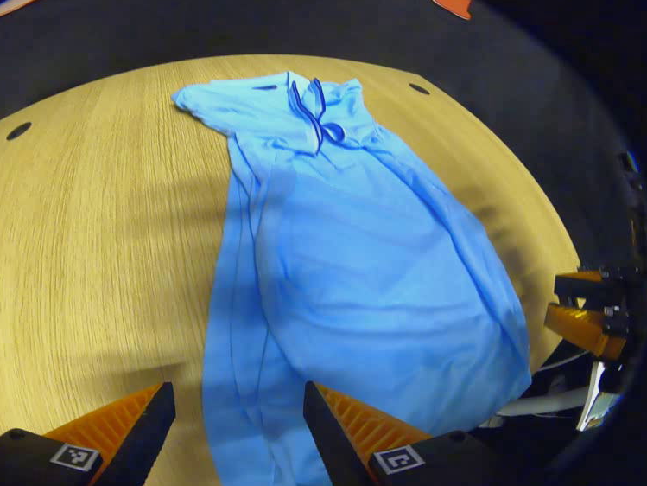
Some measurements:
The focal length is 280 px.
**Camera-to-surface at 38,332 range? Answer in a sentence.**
Looking through the camera, the surface at 38,332 is about 4.8 in away.

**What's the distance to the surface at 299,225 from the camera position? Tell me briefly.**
The depth of the surface at 299,225 is 8.9 in.

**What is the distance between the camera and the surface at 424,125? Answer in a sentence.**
The distance from the camera to the surface at 424,125 is 16.5 in.

